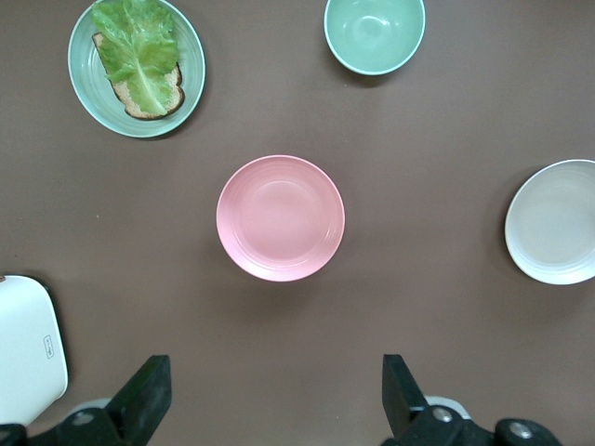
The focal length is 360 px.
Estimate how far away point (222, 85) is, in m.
0.544
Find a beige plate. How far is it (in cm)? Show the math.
Position in the image: (555, 221)
Opposite edges: (549, 165), (549, 283)
Size in the image = 283 - 165 = 118 px
Real size ≈ 18.6 cm
Depth = focal length × real size / size in the image = 360 × 18.6 / 118 = 56.7 cm
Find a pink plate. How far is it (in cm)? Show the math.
Position in the image: (280, 217)
Opposite edges: (216, 218), (345, 218)
Size in the image = 345 - 216 = 129 px
Real size ≈ 19.9 cm
Depth = focal length × real size / size in the image = 360 × 19.9 / 129 = 55.5 cm
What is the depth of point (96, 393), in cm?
64.6
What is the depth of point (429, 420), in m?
0.102
